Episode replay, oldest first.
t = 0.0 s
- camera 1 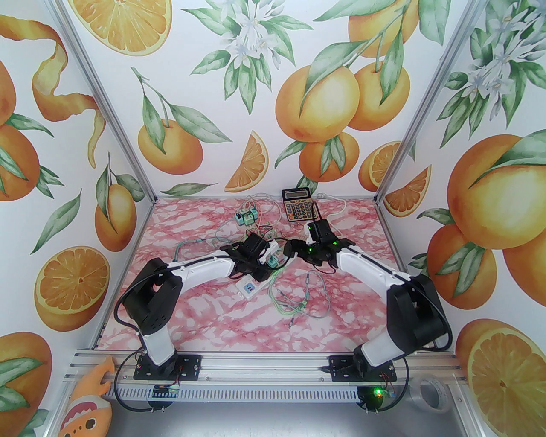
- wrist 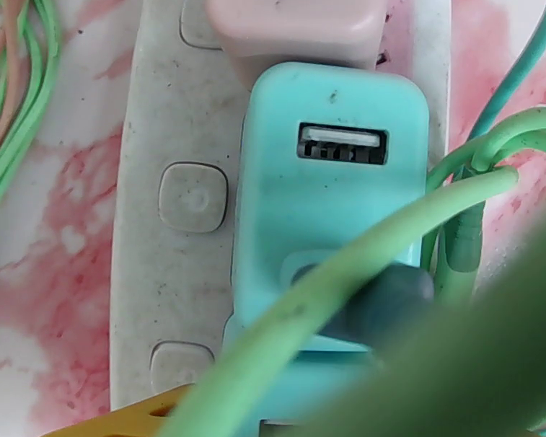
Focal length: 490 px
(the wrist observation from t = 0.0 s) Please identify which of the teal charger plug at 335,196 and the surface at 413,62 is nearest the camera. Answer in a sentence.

Checking the teal charger plug at 335,196 against the surface at 413,62, the one with less depth is the teal charger plug at 335,196.

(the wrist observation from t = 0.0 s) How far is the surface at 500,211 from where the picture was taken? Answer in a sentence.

Seen from the camera, the surface at 500,211 lies at a depth of 14.4cm.

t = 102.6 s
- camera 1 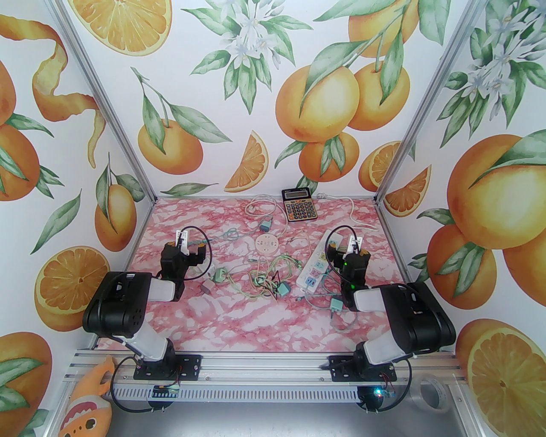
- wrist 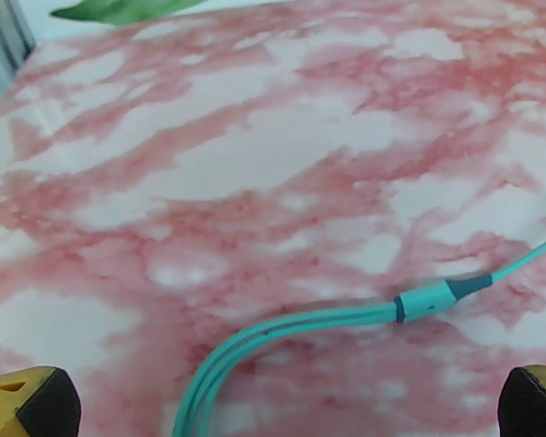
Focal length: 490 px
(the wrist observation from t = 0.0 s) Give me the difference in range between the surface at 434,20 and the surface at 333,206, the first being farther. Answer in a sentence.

Behind the surface at 333,206, at a greater camera distance, sits the surface at 434,20, by 4.5cm.

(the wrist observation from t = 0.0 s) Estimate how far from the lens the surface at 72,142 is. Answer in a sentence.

The camera sees the surface at 72,142 at a depth of 13.4cm.

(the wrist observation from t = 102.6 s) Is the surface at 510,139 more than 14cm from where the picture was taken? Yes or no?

yes

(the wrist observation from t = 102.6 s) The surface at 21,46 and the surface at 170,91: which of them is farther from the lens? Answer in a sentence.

Of the surface at 21,46 and the surface at 170,91, the camera is farther from the surface at 21,46.

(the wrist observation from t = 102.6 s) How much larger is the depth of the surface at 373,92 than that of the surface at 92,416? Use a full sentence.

The depth of the surface at 373,92 minus the depth of the surface at 92,416 comes out to 9.8cm.

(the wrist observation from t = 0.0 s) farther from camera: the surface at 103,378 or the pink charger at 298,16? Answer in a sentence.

Between the surface at 103,378 and the pink charger at 298,16, the object deeper in the scene is the surface at 103,378.

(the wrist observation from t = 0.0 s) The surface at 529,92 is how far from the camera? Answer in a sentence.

The picture puts the surface at 529,92 at a depth of 14.2cm.

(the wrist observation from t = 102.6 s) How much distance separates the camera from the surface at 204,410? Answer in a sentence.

The z-distance from the camera to the surface at 204,410 is 17.6cm.

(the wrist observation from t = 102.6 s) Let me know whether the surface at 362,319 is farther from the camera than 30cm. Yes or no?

no

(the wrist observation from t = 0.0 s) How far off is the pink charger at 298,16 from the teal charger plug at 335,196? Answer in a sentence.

distance from the teal charger plug at 335,196 to the pink charger at 298,16 is roughly 2.5cm

